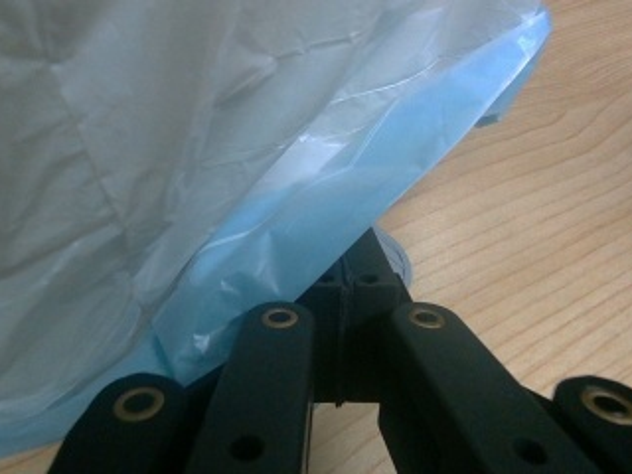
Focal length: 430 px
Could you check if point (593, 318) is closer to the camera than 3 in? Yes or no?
No
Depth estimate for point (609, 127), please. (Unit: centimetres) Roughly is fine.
Approximately 19 cm.
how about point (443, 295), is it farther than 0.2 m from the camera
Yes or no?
No
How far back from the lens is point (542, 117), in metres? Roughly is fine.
Somewhere near 0.19 m.
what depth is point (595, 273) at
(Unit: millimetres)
That's 144 mm.
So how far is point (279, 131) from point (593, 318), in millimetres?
~120 mm
